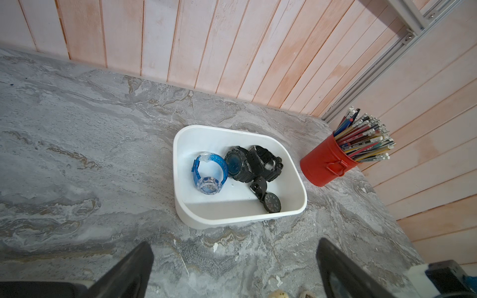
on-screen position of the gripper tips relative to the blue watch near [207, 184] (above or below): below
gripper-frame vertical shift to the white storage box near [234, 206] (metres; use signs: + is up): -0.132
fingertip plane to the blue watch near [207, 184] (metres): 0.158
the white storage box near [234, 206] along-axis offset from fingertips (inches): 6.6
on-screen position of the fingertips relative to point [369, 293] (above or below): above
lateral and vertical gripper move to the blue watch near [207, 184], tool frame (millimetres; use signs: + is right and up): [-43, -78]
